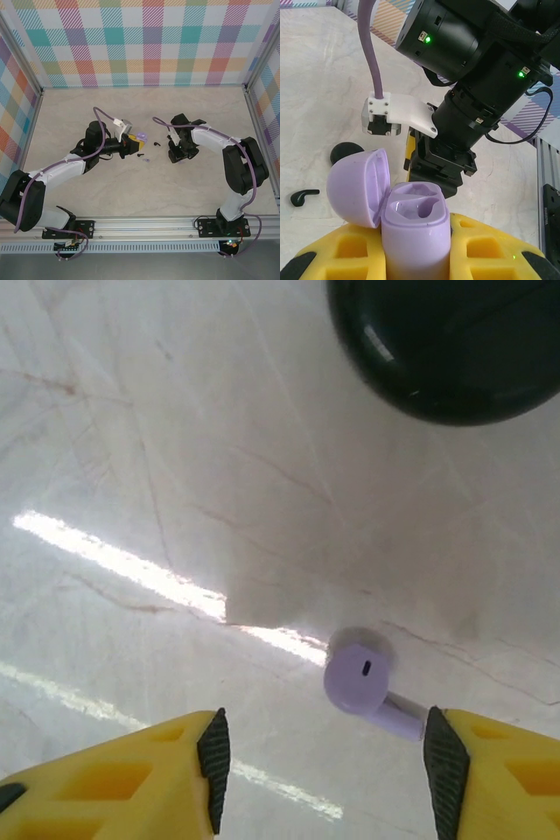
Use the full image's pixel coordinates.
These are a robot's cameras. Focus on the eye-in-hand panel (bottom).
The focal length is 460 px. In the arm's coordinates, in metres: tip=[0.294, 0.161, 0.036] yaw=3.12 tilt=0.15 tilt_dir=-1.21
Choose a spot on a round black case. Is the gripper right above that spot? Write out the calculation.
Round black case: at (478, 338)
Spot straight below the gripper: (329, 678)
Offset right in the picture ≈ 0.024 m
Offset up in the picture ≈ 0.074 m
Picture right, in the arm's axes = (cos(yaw), sin(yaw)) = (cos(3.12), sin(3.12)) = (-1.000, 0.022)
Picture up, in the arm's axes = (-sin(yaw), cos(yaw)) = (-0.022, -1.000)
Move = offset right * picture right + offset up * picture up = 0.024 * (-1.000, 0.022) + 0.074 * (-0.022, -1.000) = (-0.026, -0.073) m
Target = tip + move = (0.294, 0.161) + (-0.026, -0.073) = (0.268, 0.088) m
Length of the move = sqrt((-0.026)^2 + (-0.073)^2) = 0.077 m
Lined up (within 0.02 m)? 0.077 >= 0.02, so no
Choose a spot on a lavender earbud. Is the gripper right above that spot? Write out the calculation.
Lavender earbud: at (358, 680)
Spot straight below the gripper: (329, 678)
Offset right in the picture ≈ 0.007 m
Offset up in the picture ≈ 0.000 m
Picture right, in the arm's axes = (cos(yaw), sin(yaw)) = (cos(3.12), sin(3.12)) = (-1.000, 0.022)
Picture up, in the arm's axes = (-sin(yaw), cos(yaw)) = (-0.022, -1.000)
Move = offset right * picture right + offset up * picture up = 0.007 * (-1.000, 0.022) + 0.000 * (-0.022, -1.000) = (-0.007, 0.000) m
Target = tip + move = (0.294, 0.161) + (-0.007, 0.000) = (0.287, 0.161) m
Length of the move = sqrt((-0.007)^2 + 0.000^2) = 0.007 m
Lined up (within 0.02 m)? 0.007 < 0.02, so yes
